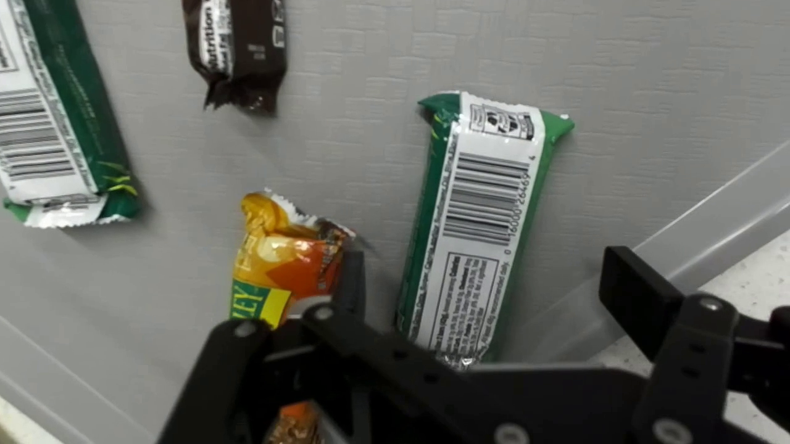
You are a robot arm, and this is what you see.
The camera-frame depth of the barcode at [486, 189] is 6.3 inches.
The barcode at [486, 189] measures 1.0 inches across.
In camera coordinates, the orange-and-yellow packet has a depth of 6.7 inches.
